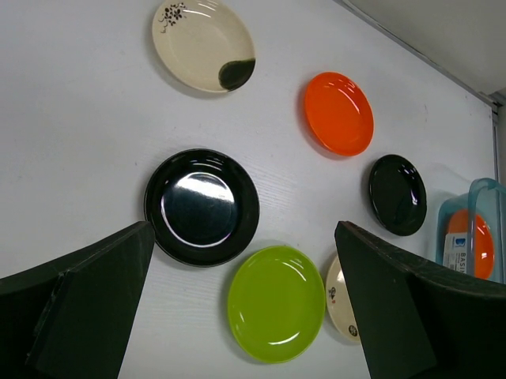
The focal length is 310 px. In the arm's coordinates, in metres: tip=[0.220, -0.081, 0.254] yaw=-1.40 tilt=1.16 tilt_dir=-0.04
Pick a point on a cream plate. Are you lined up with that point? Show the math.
Cream plate: at (202, 41)
Going straight down, the gripper lands at: (161, 249)
Gap right in the image ≈ 0.037 m
Gap up in the image ≈ 0.294 m
Image right, in the arm's axes = (cos(yaw), sin(yaw)) = (cos(-1.40), sin(-1.40)) = (0.170, -0.985)
Image up, in the arm's axes = (-sin(yaw), cos(yaw)) = (0.985, 0.170)
Move = gap right · image right + gap up · image up = 0.037 · (0.170, -0.985) + 0.294 · (0.985, 0.170) = (0.296, 0.014) m
Goal = tip + move = (0.220, -0.081) + (0.296, 0.014) = (0.516, -0.067) m
Length of the move = √(0.296² + 0.014²) = 0.296 m
Lined up (within 0.02 m)? 0.296 ≥ 0.02, so no
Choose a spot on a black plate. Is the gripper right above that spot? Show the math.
Black plate: at (201, 199)
Going straight down, the gripper lands at: (161, 249)
Gap right in the image ≈ 0.047 m
Gap up in the image ≈ 0.065 m
Image right, in the arm's axes = (cos(yaw), sin(yaw)) = (cos(-1.40), sin(-1.40)) = (0.170, -0.985)
Image up, in the arm's axes = (-sin(yaw), cos(yaw)) = (0.985, 0.170)
Move = gap right · image right + gap up · image up = 0.047 · (0.170, -0.985) + 0.065 · (0.985, 0.170) = (0.072, -0.035) m
Goal = tip + move = (0.220, -0.081) + (0.072, -0.035) = (0.292, -0.116) m
Length of the move = √(0.072² + (-0.035)²) = 0.080 m
Lined up (within 0.02 m)? 0.080 ≥ 0.02, so no
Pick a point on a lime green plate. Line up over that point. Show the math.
Lime green plate: at (277, 295)
Going straight down, the gripper lands at: (161, 249)
Gap right in the image ≈ 0.158 m
Gap up in the image ≈ -0.060 m
Image right, in the arm's axes = (cos(yaw), sin(yaw)) = (cos(-1.40), sin(-1.40)) = (0.170, -0.985)
Image up, in the arm's axes = (-sin(yaw), cos(yaw)) = (0.985, 0.170)
Move = gap right · image right + gap up · image up = 0.158 · (0.170, -0.985) + (-0.060) · (0.985, 0.170) = (-0.032, -0.166) m
Goal = tip + move = (0.220, -0.081) + (-0.032, -0.166) = (0.188, -0.247) m
Length of the move = √((-0.032)² + (-0.166)²) = 0.169 m
Lined up before moving (within 0.02 m)? 0.169 ≥ 0.02, so no
